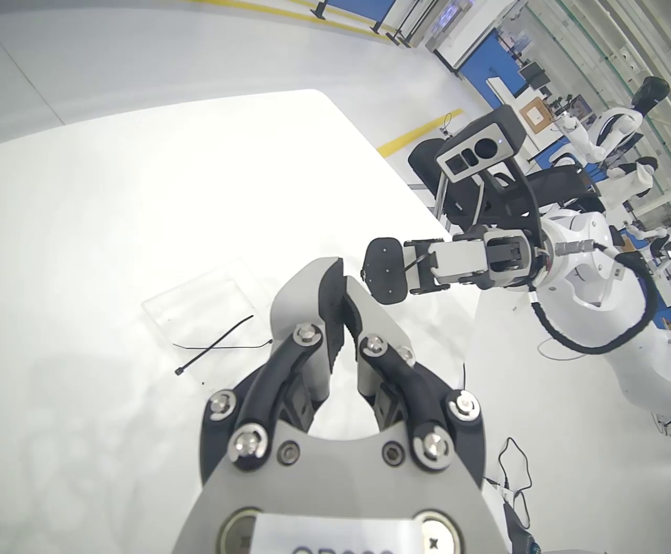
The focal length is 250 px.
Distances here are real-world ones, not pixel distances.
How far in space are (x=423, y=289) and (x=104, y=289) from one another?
0.289 metres

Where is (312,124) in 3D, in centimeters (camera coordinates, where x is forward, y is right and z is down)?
(48.7, -5.7, -30.3)

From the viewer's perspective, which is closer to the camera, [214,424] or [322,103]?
[214,424]

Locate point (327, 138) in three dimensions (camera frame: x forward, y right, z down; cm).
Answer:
(49.5, -2.7, -27.8)

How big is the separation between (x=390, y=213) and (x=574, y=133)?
2.263 meters

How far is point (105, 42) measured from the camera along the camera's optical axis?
41.48 inches

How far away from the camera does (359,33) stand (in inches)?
118.96

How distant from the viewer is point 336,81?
2.200 m

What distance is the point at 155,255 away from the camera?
9.72 inches

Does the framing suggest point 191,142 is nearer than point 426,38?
Yes

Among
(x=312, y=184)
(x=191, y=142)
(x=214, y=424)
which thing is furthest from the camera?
(x=312, y=184)

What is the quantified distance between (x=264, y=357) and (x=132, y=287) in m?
0.141

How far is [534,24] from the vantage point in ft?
11.814

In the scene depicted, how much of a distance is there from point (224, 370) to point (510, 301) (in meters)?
2.535

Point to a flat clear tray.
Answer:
(178, 304)

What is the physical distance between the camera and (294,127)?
17.84 inches

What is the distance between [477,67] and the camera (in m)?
4.597

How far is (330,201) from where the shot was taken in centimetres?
42.4
